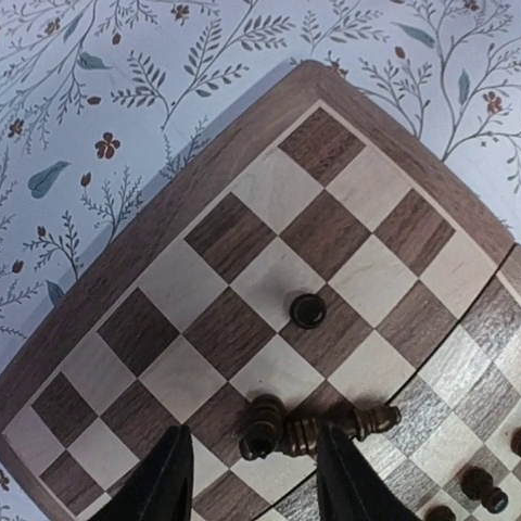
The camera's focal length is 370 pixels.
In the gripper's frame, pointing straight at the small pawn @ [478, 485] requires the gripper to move down.
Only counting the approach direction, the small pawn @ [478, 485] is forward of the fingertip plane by 1 centimetre.
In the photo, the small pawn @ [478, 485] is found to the right of the gripper.
